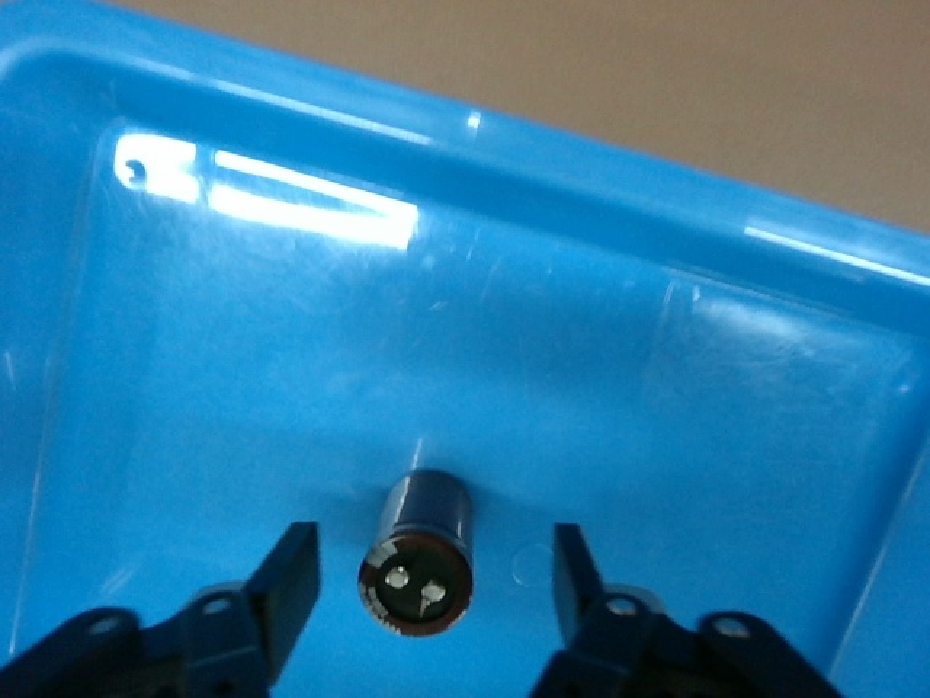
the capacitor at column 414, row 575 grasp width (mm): 27
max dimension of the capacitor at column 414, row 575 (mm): 52
